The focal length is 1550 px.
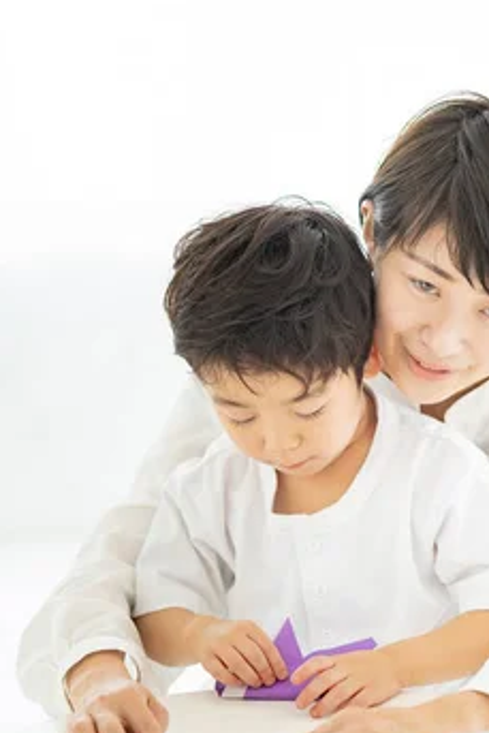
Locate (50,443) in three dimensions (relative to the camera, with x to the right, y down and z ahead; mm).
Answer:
(-600, 238, 4807)

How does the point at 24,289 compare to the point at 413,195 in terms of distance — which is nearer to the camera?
the point at 413,195

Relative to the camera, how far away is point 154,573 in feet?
5.30

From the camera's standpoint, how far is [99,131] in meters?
4.51

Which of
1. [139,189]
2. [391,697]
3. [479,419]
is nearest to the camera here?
[391,697]

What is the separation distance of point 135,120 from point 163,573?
301 centimetres

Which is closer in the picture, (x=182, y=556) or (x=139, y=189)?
(x=182, y=556)

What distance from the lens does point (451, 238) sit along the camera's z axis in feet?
5.09

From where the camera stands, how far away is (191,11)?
4.41 metres

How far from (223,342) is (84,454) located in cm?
343

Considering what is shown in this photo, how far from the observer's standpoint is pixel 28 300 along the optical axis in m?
4.68

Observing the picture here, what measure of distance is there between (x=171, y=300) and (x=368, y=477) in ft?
0.86

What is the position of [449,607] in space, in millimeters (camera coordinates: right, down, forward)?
(206, 243, 1544)

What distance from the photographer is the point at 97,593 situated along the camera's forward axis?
5.23 ft

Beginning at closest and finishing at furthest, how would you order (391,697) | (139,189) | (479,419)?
(391,697) → (479,419) → (139,189)

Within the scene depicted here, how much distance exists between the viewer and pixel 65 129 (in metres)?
4.51

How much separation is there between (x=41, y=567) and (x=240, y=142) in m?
1.37

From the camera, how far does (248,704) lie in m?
1.46

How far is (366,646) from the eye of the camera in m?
1.48

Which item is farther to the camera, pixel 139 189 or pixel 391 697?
pixel 139 189

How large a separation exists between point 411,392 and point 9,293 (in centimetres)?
318

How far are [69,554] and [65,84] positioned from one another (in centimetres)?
138

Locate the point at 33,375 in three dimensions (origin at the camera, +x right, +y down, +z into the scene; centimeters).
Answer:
(-64, 3, 473)
